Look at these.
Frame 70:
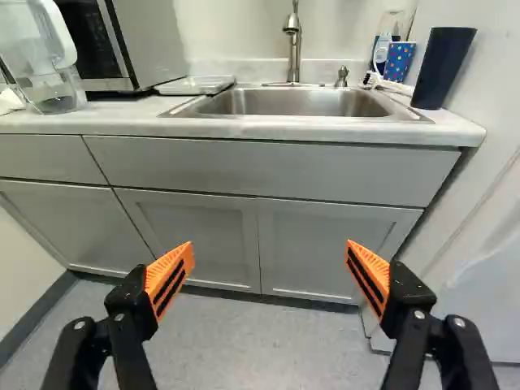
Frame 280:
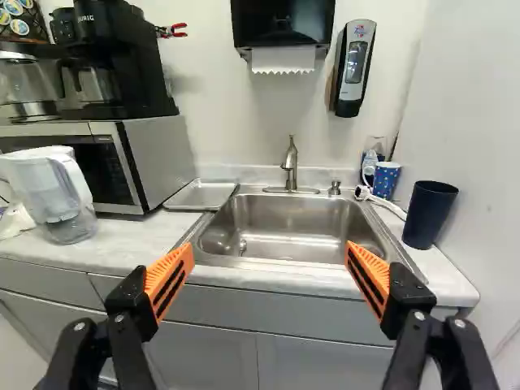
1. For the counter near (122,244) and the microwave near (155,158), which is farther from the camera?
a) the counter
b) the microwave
b
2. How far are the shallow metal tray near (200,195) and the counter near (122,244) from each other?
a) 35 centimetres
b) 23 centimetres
a
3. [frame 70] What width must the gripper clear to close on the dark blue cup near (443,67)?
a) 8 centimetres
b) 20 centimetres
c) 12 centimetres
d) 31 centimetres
a
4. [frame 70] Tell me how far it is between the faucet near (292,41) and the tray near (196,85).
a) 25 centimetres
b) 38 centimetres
b
